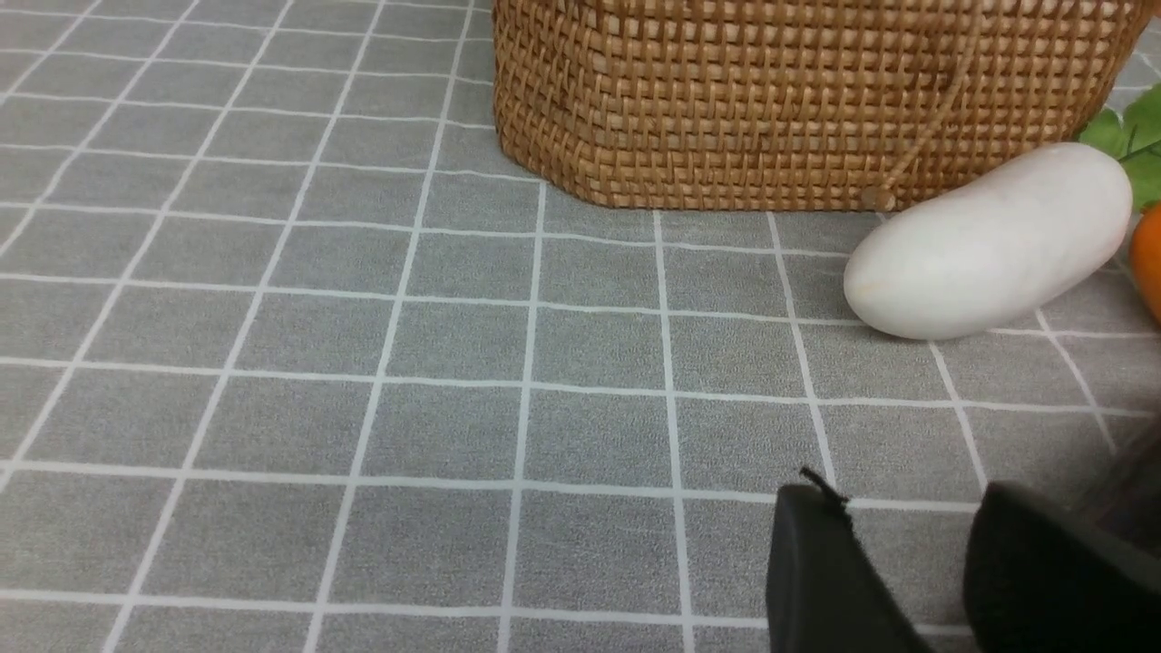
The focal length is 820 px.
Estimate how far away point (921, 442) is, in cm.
26.3
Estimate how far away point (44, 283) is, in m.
0.284
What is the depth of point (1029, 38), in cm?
29.5
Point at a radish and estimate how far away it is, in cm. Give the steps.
Pixel: (989, 239)
Edge pixels: (962, 185), (1023, 313)
Size in the image = sqrt((1023 - 962)**2 + (313 - 185)**2) = 142 px
Real size ~ 5.0 cm
Distance from the camera = focal length * real size / size in the image = 820 * 5.0 / 142 = 28.9 cm
